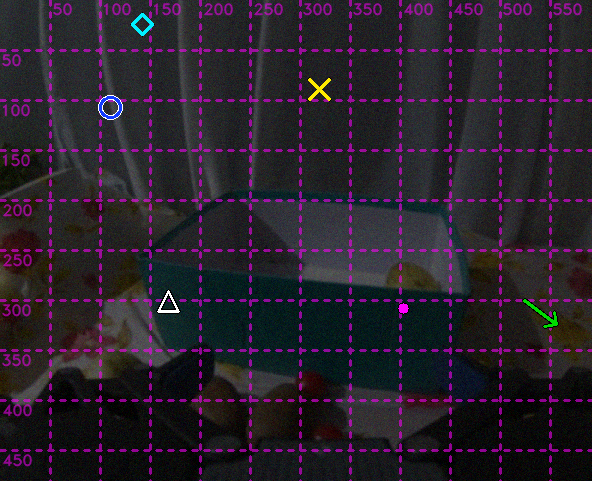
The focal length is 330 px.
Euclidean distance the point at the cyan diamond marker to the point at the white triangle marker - 50.5 cm
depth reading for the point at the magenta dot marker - 23.2 cm
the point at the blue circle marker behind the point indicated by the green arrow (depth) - 18.5 cm
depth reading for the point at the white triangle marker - 29.7 cm
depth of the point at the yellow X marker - 49.0 cm
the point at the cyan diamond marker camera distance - 46.8 cm
